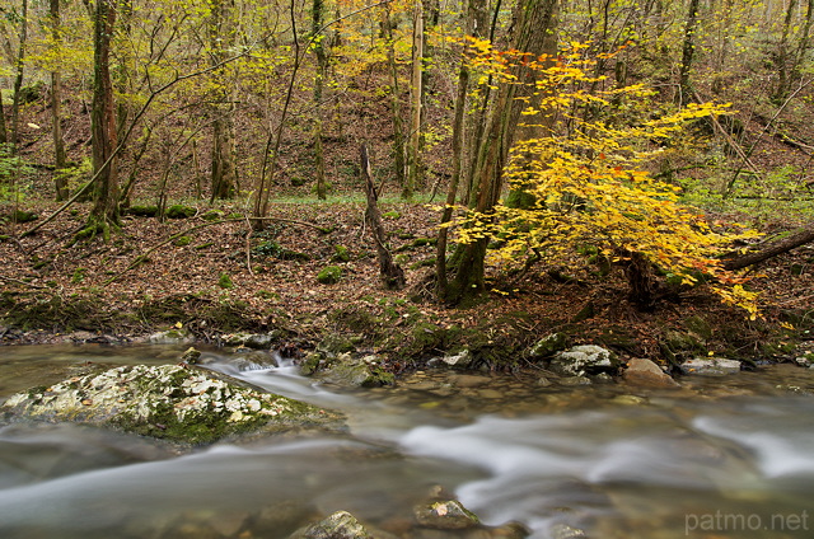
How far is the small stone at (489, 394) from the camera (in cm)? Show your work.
Opposite edges: (478, 393), (503, 394)
Actual span: about 31.9 cm
Span in the image = sqrt((503 - 478)^2 + (394 - 393)^2) = 25 px
Focal length: about 470 px
Distance from the camera = focal length * actual span / span in the image = 470 * 31.9 / 25 = 599.7 cm
